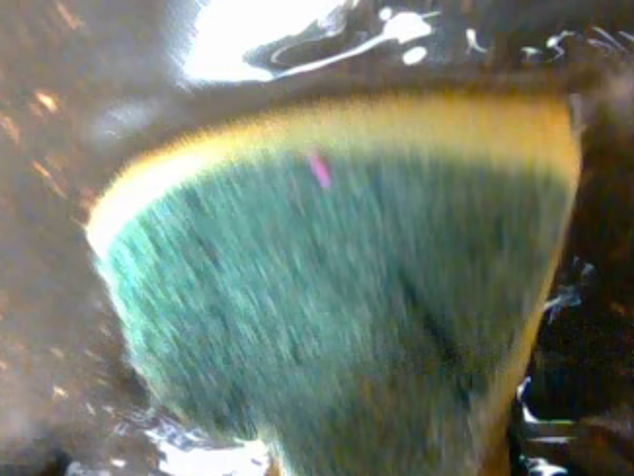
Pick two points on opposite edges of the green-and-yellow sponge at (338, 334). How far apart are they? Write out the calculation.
Actual span ≈ 5.3 cm
Edge pixels: (125, 334), (533, 334)
Span in pixels = 533 - 125 = 408 px
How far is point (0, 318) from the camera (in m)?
0.11
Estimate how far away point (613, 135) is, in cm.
7.9
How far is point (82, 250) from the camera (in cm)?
9.9
